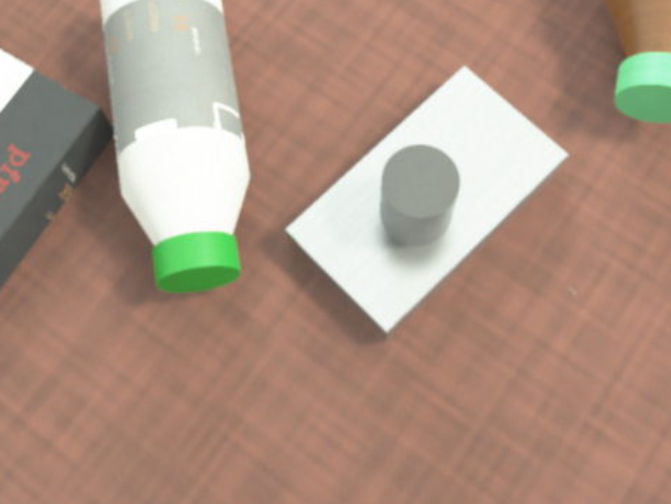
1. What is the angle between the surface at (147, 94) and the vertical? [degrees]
74
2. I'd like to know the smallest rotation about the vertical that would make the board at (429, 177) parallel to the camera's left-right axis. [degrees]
44
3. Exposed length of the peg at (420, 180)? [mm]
32
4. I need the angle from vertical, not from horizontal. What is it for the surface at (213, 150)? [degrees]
55
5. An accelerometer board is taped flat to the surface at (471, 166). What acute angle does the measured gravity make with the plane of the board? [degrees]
90
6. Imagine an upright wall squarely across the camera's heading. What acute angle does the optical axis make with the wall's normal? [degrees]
73
